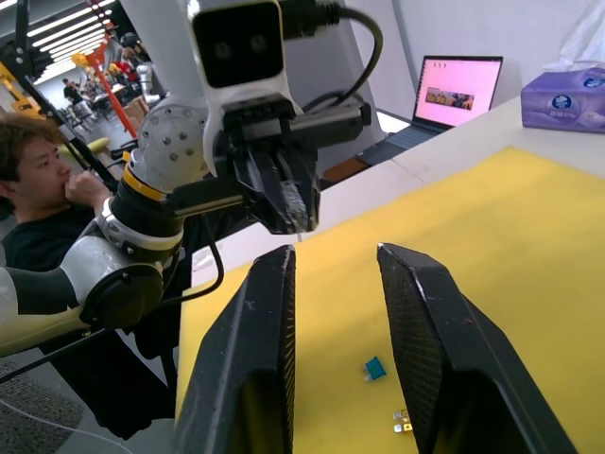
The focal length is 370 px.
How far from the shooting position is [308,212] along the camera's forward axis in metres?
0.142

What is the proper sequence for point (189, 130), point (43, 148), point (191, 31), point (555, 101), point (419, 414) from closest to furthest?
point (419, 414), point (191, 31), point (189, 130), point (555, 101), point (43, 148)

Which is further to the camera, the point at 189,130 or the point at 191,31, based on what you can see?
the point at 189,130

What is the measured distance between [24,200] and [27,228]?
0.071 meters

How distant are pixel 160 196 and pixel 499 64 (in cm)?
84.3

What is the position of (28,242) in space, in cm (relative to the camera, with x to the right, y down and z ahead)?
(-63.4, 3.9, 85.4)

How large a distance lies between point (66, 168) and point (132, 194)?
0.789m

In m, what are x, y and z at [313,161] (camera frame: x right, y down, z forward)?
(0.007, -0.032, 0.180)

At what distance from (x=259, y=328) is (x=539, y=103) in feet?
2.016

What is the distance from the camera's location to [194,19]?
158mm

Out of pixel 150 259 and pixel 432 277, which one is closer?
pixel 432 277

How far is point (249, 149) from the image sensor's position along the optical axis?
0.589ft

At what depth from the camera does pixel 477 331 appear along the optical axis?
0.205 feet

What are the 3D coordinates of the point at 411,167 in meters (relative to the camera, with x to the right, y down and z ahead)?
(0.181, -0.094, 0.591)

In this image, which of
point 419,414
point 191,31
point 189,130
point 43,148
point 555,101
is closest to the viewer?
point 419,414

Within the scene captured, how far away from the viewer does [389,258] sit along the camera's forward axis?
90mm

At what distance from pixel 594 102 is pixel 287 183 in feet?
1.683

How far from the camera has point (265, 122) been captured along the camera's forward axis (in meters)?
0.180

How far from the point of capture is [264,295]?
0.232ft

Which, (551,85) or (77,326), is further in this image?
(551,85)

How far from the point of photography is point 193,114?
251mm

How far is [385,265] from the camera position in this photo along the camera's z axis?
0.097 meters

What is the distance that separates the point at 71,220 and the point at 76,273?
0.735 m
